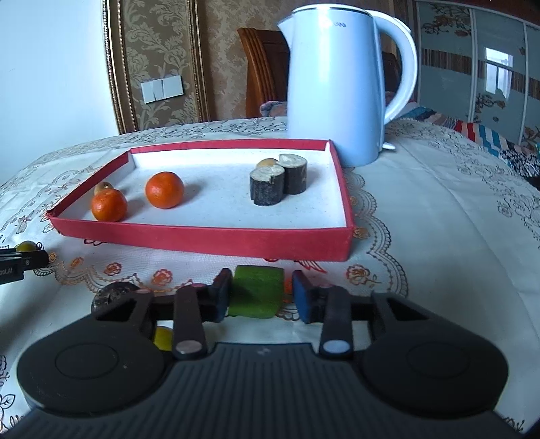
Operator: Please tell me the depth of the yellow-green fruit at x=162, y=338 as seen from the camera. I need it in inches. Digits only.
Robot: 4.1
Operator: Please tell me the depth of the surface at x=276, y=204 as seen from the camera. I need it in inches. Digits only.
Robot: 10.3
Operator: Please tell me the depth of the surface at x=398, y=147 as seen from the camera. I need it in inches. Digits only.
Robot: 15.8
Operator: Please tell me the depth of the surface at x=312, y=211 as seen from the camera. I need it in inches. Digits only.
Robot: 9.7
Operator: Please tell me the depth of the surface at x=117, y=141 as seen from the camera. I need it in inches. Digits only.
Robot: 23.3
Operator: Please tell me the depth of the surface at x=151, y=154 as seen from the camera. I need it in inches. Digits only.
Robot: 14.5
